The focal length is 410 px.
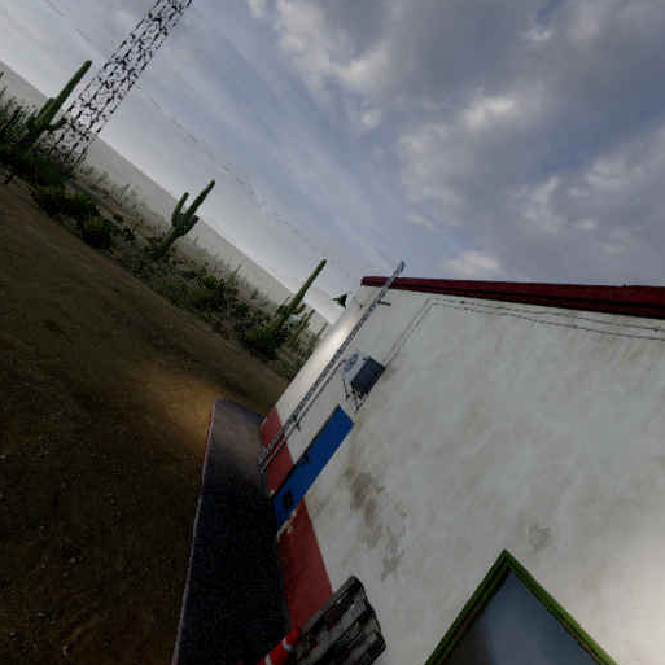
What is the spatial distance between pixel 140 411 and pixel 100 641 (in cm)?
461

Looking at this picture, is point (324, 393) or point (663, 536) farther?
point (324, 393)

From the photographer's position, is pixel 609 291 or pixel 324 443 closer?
pixel 609 291

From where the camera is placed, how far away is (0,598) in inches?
127

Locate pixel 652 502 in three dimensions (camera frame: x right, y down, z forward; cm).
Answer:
(207, 110, 265)

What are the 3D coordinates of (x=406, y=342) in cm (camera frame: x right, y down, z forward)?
(125, 18, 699)

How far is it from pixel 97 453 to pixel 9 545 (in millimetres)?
2074

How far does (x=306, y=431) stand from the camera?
8.32 metres

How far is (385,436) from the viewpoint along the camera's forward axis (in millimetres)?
5773

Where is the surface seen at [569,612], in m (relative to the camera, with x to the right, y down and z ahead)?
(1.54, 1.81, 2.67)

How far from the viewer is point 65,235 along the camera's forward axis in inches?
789

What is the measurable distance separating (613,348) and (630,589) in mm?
1901

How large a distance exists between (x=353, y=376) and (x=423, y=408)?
67.0 inches

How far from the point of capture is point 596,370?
3.58 meters

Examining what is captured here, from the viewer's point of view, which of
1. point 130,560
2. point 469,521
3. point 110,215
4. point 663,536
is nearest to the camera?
point 663,536

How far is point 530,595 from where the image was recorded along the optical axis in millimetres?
2986

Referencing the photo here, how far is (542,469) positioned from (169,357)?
1065 centimetres

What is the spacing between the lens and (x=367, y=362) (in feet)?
22.4

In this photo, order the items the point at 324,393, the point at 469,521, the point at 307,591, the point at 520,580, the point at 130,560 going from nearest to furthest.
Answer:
the point at 520,580 → the point at 469,521 → the point at 130,560 → the point at 307,591 → the point at 324,393

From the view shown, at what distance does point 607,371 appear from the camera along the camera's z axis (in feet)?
11.5

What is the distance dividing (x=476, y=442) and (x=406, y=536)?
1207 mm

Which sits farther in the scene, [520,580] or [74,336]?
[74,336]

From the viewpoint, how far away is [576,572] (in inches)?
109
